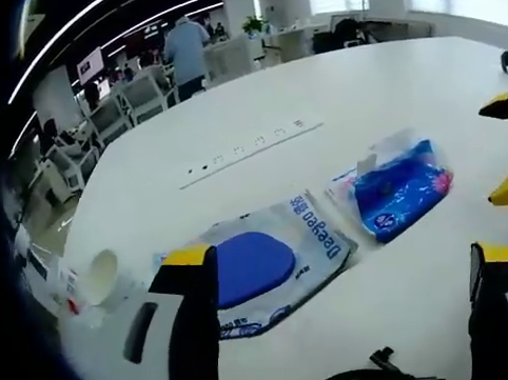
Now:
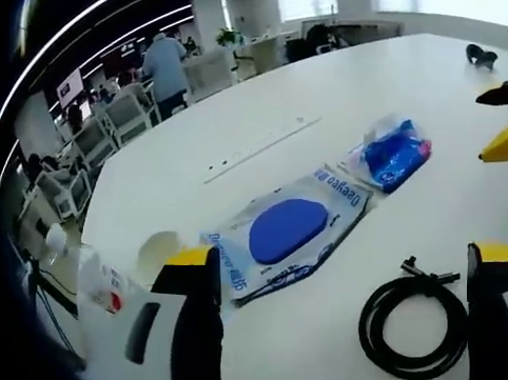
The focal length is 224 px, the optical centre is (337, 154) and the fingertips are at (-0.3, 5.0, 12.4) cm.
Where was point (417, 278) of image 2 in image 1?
[389, 373]
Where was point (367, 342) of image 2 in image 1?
out of view
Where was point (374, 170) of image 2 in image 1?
[366, 210]
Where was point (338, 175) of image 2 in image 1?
[320, 209]
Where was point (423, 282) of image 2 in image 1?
[394, 379]
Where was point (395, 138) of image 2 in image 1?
[406, 164]
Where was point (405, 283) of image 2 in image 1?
[371, 376]
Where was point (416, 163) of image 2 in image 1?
[428, 203]
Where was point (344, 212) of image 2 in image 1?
[315, 264]
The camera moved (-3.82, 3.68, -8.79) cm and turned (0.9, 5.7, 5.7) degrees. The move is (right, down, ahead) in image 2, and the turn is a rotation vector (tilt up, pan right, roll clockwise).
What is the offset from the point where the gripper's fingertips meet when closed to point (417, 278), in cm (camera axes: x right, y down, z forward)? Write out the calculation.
Match in image 1: (389, 373)
Lens distortion: too large to triangulate
Depth: about 18.9 cm
Right of the camera: about 8.1 cm
Down from the camera: about 12.4 cm
Offset = (right, down, depth) - fingertips = (8.1, 12.4, 18.9) - (-0.3, 5.0, 12.4) = (8.4, 7.4, 6.5) cm
Would closing now pinch that exact spot? no
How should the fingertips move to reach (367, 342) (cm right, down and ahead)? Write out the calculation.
Match in image 1: out of view, so can't triangulate
Depth: about 14.8 cm
Right of the camera: about 2.8 cm
Down from the camera: about 17.1 cm
Offset = (right, down, depth) - fingertips = (2.8, 17.1, 14.8) - (-0.3, 5.0, 12.4) = (3.1, 12.1, 2.4) cm
Would closing now pinch that exact spot? no
